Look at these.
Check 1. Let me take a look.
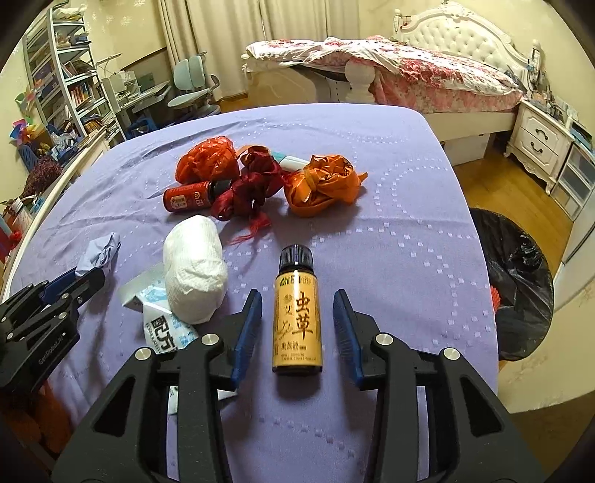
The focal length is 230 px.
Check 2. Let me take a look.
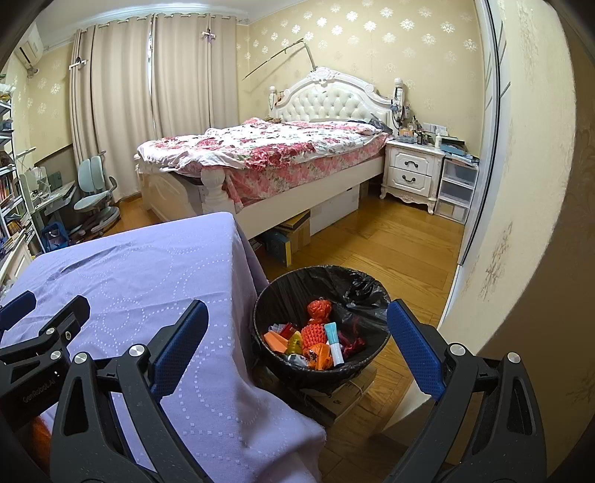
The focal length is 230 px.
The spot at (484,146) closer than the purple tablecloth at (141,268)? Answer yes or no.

No.

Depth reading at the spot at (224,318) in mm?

248 mm.

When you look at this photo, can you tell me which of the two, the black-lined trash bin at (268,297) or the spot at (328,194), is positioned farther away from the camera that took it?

The spot at (328,194).

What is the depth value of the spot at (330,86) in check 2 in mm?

2192 mm.

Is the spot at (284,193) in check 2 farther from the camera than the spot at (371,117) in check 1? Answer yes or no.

Yes.

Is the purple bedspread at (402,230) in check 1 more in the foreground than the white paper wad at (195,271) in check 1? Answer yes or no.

No.

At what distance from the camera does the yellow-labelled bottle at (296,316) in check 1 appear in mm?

102 mm.

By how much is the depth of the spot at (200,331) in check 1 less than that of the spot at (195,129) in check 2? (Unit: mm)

2580 mm.

